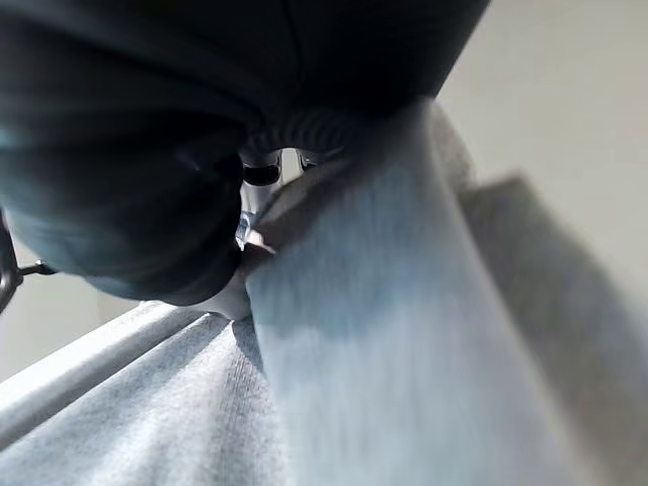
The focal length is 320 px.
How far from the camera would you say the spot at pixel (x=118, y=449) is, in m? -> That's 0.078 meters.
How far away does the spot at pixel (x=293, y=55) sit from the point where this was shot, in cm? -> It's 4.9 centimeters away.
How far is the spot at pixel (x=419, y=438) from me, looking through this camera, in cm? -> Depth: 6.6 centimeters.
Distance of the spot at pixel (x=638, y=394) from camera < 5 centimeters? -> No
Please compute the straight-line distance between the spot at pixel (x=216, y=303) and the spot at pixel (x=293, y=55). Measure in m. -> ~0.072 meters
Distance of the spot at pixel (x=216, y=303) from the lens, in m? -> The spot at pixel (x=216, y=303) sits about 0.098 meters away.
